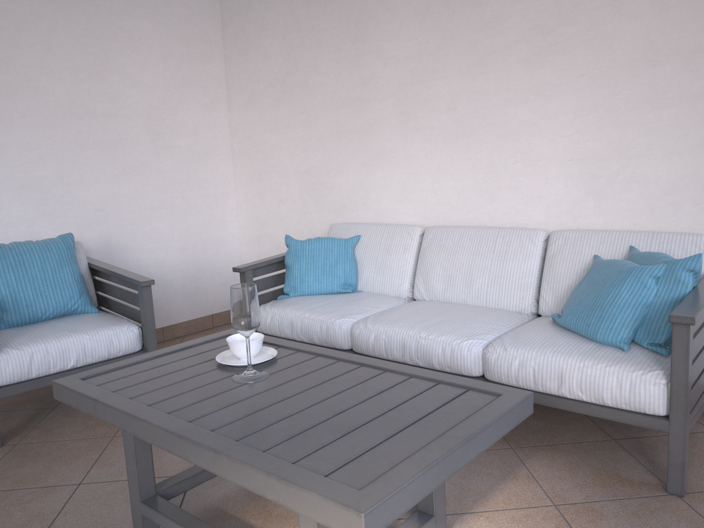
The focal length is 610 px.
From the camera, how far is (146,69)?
3.82 m

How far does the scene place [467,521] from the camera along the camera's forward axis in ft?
6.11

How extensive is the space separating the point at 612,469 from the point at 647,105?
4.88 ft

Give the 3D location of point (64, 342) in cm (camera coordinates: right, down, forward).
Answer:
(-128, 35, 272)

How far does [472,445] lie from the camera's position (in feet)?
4.51

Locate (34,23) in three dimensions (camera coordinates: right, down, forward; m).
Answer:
(-1.72, -1.30, 3.31)

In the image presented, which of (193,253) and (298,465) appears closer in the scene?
(298,465)

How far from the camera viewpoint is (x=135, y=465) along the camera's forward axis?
1.83 metres

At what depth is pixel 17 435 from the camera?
8.73ft

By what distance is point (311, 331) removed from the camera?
2915 mm

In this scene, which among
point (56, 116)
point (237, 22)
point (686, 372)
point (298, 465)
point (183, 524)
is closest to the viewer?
point (298, 465)

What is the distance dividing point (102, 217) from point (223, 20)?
1624mm

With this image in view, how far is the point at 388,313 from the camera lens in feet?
9.20

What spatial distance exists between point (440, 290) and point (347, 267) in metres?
0.56

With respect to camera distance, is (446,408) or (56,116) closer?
(446,408)

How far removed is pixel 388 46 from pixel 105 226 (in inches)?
78.0

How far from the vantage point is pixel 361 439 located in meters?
1.40

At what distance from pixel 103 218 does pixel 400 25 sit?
207 cm

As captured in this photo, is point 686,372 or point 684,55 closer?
point 686,372

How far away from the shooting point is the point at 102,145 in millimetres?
3639

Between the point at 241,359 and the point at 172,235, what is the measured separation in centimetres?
225

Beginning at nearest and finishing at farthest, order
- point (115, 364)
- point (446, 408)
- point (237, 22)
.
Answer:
point (446, 408) → point (115, 364) → point (237, 22)

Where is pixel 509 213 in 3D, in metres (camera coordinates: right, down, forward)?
(0.78, -0.25, 3.05)
